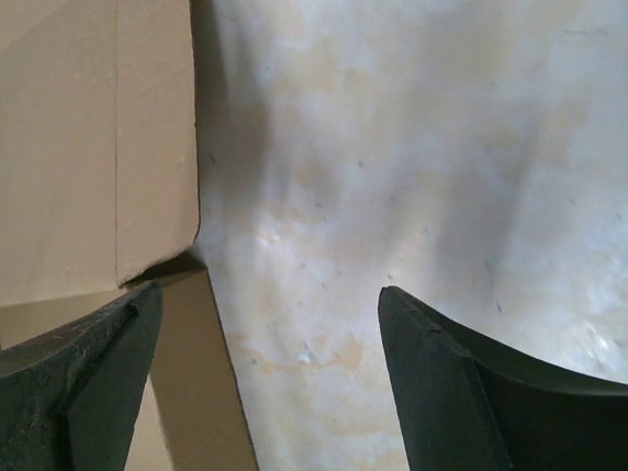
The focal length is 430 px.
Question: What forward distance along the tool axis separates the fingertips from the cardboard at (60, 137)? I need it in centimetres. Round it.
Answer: The cardboard at (60, 137) is 12 cm ahead.

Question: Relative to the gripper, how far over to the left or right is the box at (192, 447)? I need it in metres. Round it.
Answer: Roughly 0.04 m to the left for the box at (192, 447).

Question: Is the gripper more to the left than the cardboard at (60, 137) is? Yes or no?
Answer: no

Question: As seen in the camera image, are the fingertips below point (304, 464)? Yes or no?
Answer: No.

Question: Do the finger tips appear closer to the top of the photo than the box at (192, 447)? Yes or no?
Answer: Yes.

